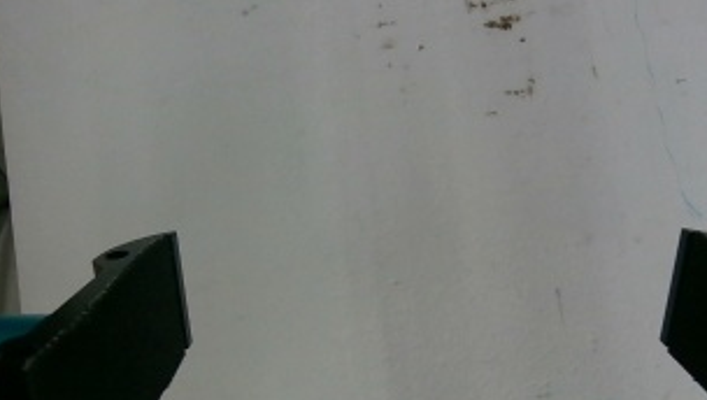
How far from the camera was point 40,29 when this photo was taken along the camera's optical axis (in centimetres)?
24.7

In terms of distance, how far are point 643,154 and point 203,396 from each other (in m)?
0.224

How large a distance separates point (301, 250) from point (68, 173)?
114 millimetres

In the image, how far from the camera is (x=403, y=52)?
0.774 feet

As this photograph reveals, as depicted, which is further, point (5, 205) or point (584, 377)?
point (5, 205)

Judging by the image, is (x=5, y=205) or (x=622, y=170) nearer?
(x=622, y=170)

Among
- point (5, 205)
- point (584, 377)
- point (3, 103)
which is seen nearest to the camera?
point (584, 377)

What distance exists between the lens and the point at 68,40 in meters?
0.245

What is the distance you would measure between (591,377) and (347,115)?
15.8cm

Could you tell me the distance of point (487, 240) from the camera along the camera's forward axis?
0.223 meters

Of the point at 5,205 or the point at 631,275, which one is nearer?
the point at 631,275

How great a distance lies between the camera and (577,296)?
0.218m

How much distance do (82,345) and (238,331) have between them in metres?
0.161

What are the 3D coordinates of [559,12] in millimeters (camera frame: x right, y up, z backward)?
(96, 87, -235)

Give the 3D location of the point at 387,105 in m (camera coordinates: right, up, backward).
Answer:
(0.016, 0.043, -0.233)

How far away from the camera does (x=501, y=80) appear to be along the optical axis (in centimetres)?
23.2

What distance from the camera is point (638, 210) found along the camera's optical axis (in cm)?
22.1

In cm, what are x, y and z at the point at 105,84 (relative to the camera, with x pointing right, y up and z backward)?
(-11.6, 5.4, -24.2)

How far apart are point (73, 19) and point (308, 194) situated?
14.2 cm

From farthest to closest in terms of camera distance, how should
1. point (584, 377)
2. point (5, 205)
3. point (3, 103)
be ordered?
1. point (5, 205)
2. point (3, 103)
3. point (584, 377)

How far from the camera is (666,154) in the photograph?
22.4 cm

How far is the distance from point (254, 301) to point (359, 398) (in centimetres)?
6.3

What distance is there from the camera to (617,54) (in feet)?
0.758
